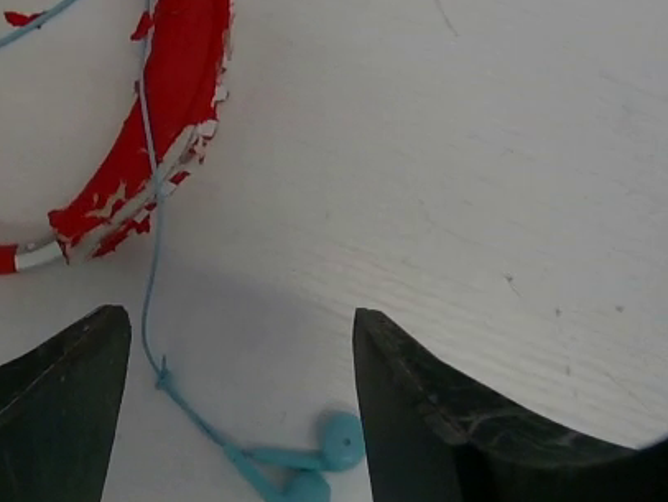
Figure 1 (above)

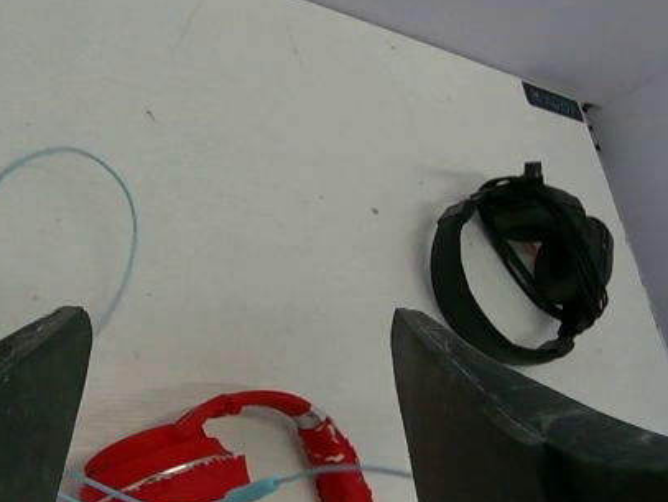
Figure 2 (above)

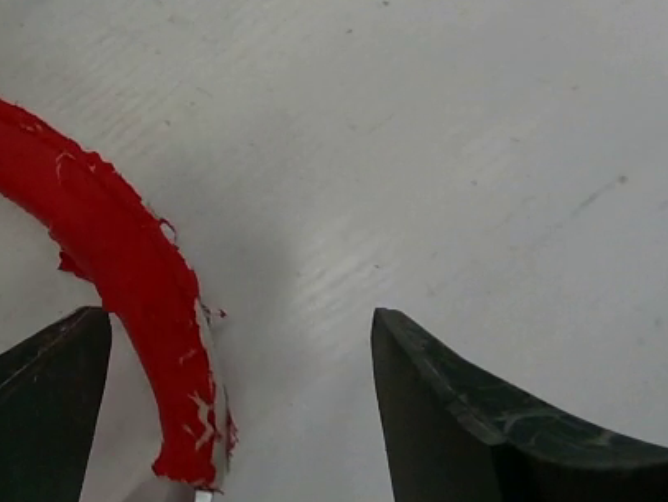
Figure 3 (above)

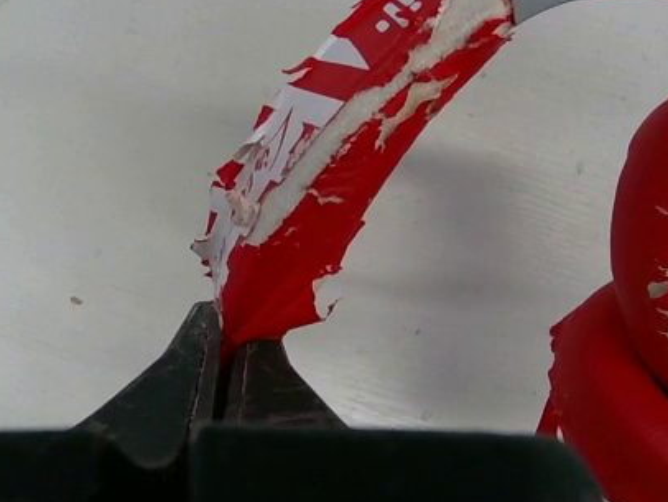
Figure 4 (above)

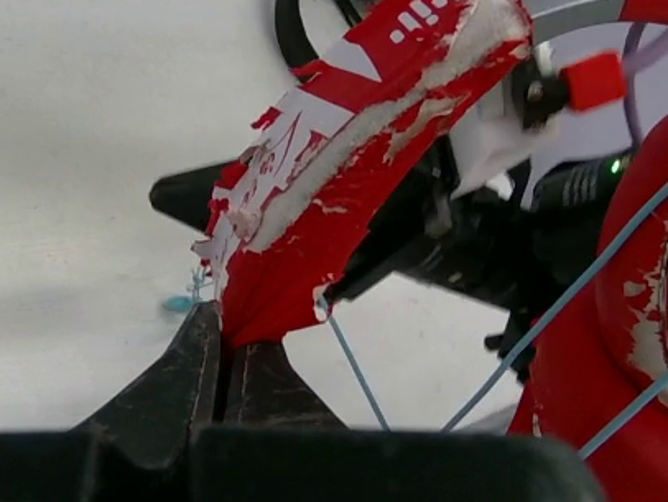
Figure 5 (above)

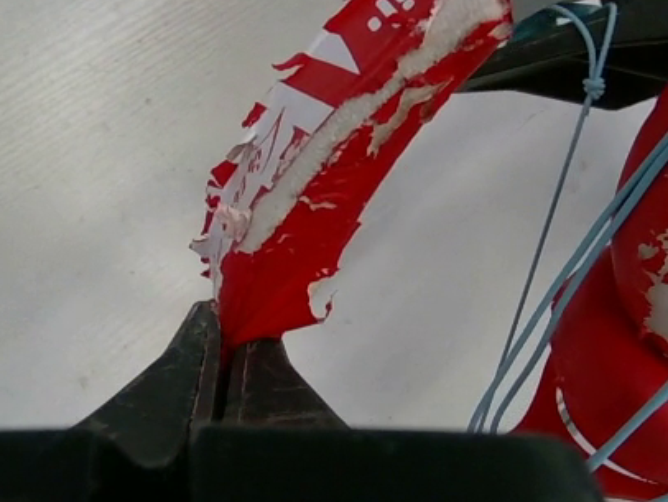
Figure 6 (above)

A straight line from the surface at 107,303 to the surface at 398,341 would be 168 mm long.
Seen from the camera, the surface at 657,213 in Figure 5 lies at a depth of 164 mm.
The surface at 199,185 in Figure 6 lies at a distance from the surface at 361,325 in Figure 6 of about 121 mm.
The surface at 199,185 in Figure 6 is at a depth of 318 mm.
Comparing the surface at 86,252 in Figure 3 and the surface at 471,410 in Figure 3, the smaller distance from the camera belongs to the surface at 471,410 in Figure 3.
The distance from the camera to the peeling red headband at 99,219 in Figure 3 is 148 mm.
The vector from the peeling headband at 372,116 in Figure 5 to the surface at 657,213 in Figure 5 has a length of 97 mm.
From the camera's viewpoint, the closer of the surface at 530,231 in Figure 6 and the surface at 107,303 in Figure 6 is the surface at 107,303 in Figure 6.
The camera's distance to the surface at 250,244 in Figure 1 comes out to 216 mm.
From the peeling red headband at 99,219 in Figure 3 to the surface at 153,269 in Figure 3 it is 18 mm.
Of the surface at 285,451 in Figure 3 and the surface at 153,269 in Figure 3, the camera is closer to the surface at 153,269 in Figure 3.
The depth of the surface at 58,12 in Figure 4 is 338 mm.
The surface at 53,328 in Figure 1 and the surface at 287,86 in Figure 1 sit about 114 mm from each other.
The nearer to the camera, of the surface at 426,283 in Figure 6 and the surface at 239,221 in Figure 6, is the surface at 239,221 in Figure 6.
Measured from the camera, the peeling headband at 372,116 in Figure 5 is 100 mm away.
